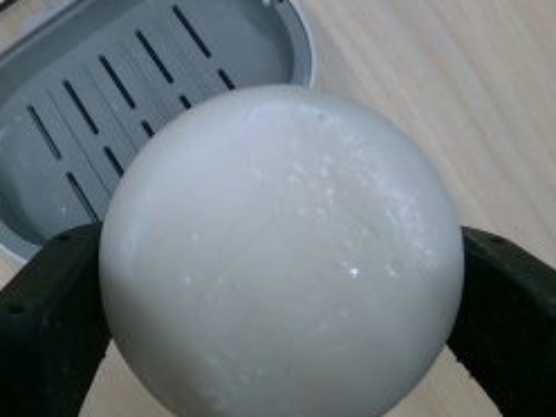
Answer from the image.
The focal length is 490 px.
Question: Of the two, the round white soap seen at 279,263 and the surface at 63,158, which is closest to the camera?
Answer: the round white soap seen at 279,263

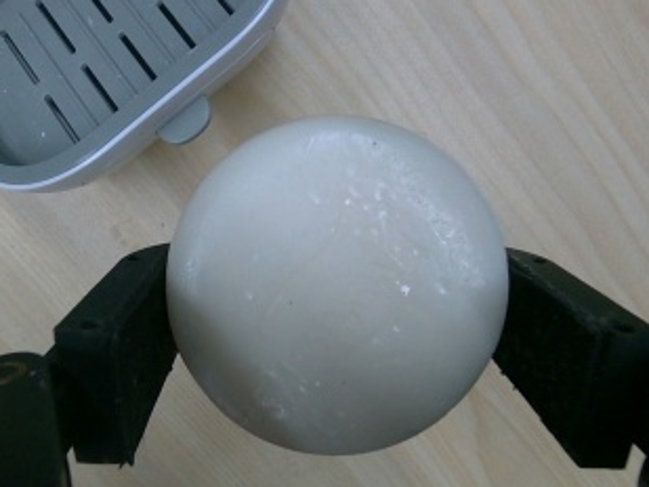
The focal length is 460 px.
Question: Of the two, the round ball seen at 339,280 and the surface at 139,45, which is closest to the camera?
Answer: the round ball seen at 339,280

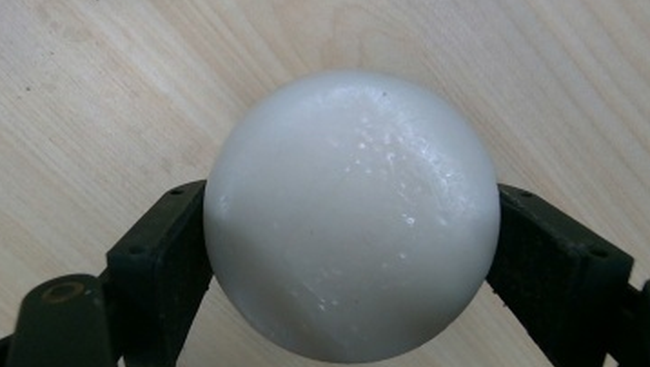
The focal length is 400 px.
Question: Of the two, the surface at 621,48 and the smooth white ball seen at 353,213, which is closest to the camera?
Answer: the smooth white ball seen at 353,213

